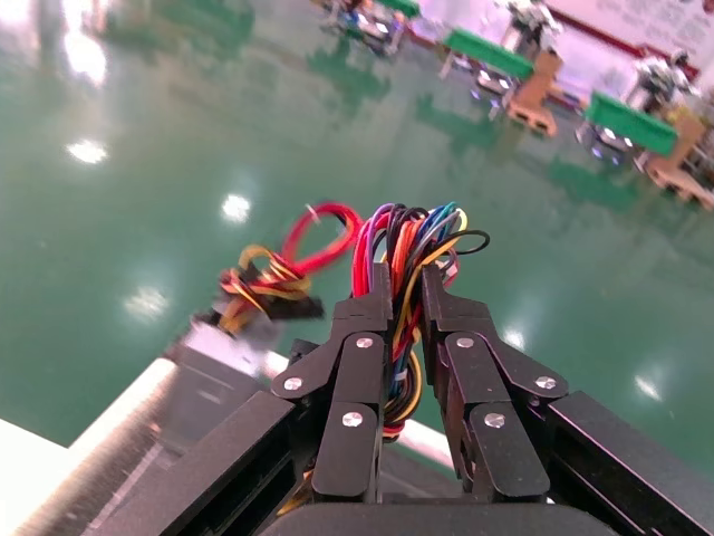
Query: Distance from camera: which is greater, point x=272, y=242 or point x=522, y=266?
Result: Point x=522, y=266.
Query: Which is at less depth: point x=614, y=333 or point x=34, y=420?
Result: Point x=34, y=420.
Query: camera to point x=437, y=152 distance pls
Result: Approx. 382 centimetres.
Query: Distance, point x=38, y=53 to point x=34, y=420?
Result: Approx. 250 centimetres.
